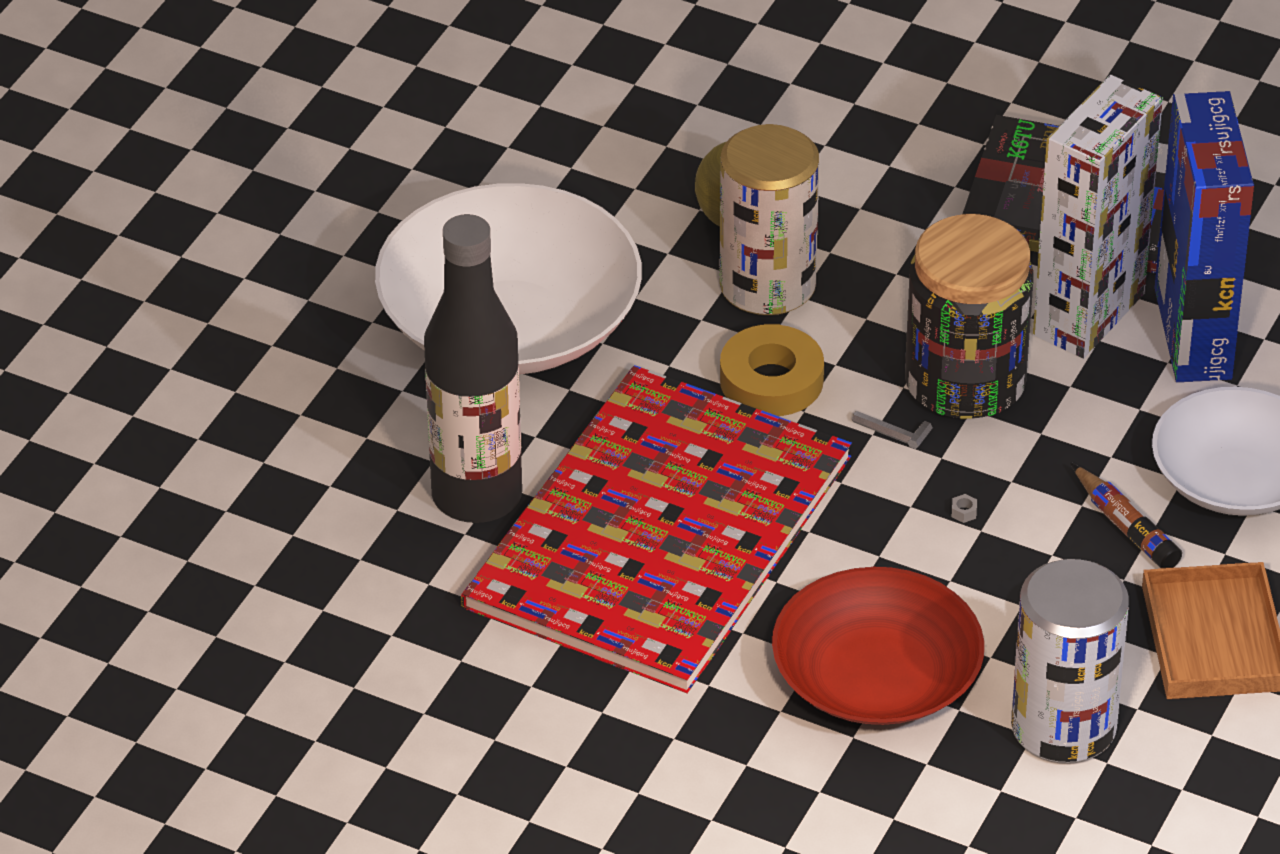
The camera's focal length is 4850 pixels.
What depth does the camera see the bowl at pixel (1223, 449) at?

about 3.21 m

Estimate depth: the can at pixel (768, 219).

about 3.24 m

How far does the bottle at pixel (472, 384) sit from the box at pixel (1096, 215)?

about 0.43 m

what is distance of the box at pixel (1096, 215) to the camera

about 3.18 m

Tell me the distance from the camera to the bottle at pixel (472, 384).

about 3.08 m

